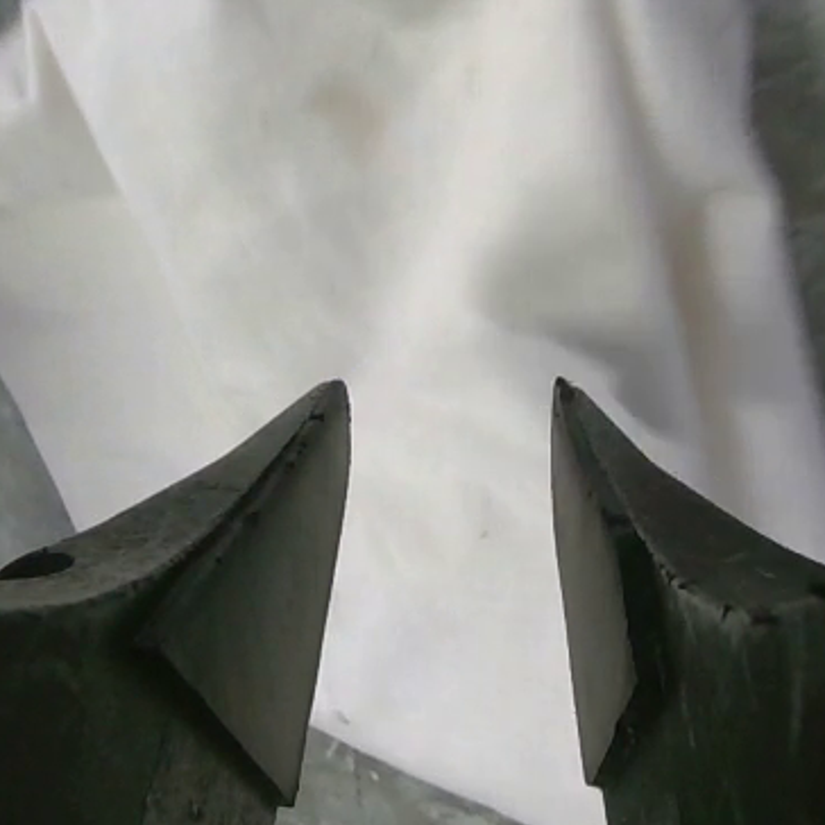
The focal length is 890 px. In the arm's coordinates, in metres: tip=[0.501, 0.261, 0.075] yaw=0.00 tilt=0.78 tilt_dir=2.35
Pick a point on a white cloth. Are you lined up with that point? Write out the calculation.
White cloth: at (522, 191)
Spot straight below the gripper: (499, 372)
Error right in the image ≈ 0.012 m
Error up in the image ≈ 0.037 m
Image right, in the arm's axes = (cos(yaw), sin(yaw)) = (cos(0.00), sin(0.00)) = (1.000, 0.000)
Image up, in the arm's axes = (-sin(yaw), cos(yaw)) = (0.000, 1.000)
Move = error right × image right + error up × image up = 0.012 × (1.000, 0.000) + 0.037 × (0.000, 1.000) = (0.012, 0.037) m
Target = tip + move = (0.501, 0.261) + (0.012, 0.037) = (0.513, 0.298) m
Length of the move = √(0.012² + 0.037²) = 0.039 m
Lined up (within 0.02 m)? 0.039 ≥ 0.02, so no
